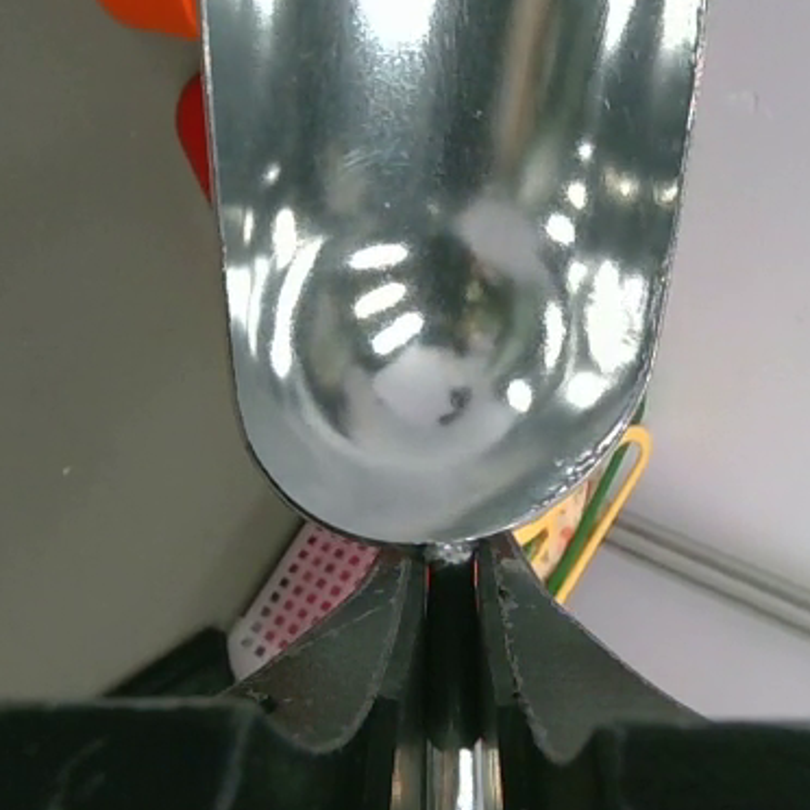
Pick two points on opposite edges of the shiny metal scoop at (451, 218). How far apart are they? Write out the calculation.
Real size ~ 5.9 cm
Edge pixels: (221, 218), (676, 218)
Apparent size = 676 - 221 = 455 px
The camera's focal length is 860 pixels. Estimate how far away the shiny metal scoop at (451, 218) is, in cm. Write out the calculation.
Depth = focal length * real size / apparent size = 860 * 5.9 / 455 = 11.2 cm
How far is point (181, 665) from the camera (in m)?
0.493
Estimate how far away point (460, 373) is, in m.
0.118
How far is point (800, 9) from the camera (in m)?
0.449
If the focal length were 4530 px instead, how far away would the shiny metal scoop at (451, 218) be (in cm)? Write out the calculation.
Depth = focal length * real size / apparent size = 4530 * 5.9 / 455 = 58.7 cm
